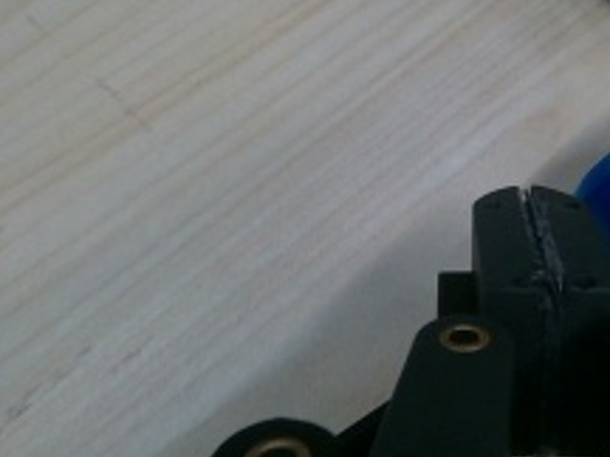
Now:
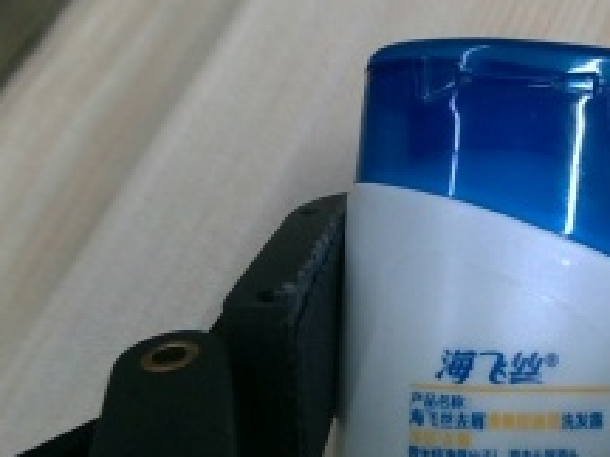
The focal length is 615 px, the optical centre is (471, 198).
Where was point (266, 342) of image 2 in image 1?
on the gripper
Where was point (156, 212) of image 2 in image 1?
out of view
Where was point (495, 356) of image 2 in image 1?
moved
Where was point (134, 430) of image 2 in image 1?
on the gripper
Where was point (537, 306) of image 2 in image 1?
moved
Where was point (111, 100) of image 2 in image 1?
out of view
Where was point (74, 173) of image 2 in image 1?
out of view
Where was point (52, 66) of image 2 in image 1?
out of view
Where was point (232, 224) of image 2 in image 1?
out of view
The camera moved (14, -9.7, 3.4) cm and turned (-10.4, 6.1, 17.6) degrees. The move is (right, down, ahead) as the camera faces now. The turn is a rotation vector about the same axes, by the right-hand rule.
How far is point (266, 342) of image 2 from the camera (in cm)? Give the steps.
Match in image 1: it moves with the camera, so can't triangulate
Depth by eye ≈ 6.8 cm
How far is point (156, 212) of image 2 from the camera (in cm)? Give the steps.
Match in image 1: out of view, so can't triangulate
Depth by eye ≈ 12.7 cm
